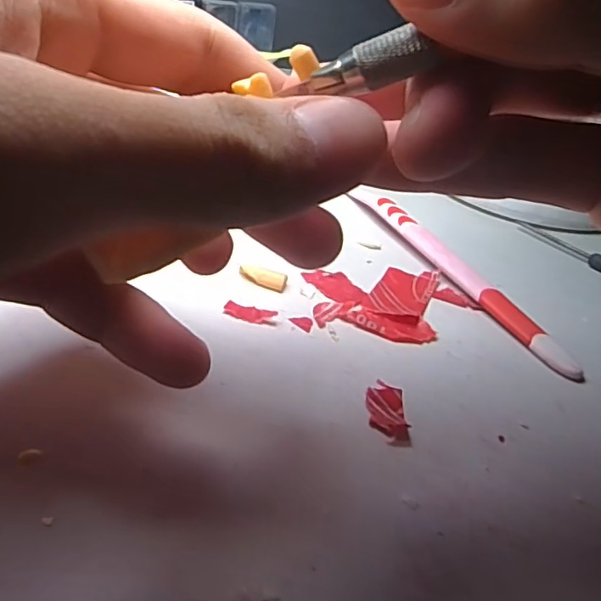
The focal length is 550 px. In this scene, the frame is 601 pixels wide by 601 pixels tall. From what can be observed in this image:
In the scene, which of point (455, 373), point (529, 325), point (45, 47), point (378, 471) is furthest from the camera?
point (529, 325)

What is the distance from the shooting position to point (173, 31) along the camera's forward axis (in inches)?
3.92

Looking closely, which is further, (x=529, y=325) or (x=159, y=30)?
(x=529, y=325)

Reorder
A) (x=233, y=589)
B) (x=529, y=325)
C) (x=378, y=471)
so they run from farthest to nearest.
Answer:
(x=529, y=325) → (x=378, y=471) → (x=233, y=589)

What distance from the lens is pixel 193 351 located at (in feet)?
0.374

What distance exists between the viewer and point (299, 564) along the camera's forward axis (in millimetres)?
115

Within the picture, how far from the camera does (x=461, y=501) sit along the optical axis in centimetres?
13.5

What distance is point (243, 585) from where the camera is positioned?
10.9cm

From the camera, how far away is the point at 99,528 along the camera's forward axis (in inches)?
4.34

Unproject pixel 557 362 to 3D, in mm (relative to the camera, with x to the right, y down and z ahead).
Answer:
(72, 15, 180)

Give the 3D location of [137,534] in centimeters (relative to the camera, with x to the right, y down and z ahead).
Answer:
(-3.2, 4.4, 11.1)

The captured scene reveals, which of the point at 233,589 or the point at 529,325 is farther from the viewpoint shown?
the point at 529,325

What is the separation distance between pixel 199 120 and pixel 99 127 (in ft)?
0.053

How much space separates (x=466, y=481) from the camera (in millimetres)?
140

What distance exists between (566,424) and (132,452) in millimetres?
110

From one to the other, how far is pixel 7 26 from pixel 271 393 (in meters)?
0.107

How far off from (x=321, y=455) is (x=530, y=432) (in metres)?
0.056

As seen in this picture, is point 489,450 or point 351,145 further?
point 489,450

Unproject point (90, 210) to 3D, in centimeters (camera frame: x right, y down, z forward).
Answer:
(-2.7, -1.1, 6.5)

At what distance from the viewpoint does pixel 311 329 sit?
0.175 m

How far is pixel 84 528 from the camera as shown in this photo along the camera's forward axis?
10.9 centimetres

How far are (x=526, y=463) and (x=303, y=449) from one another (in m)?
0.053
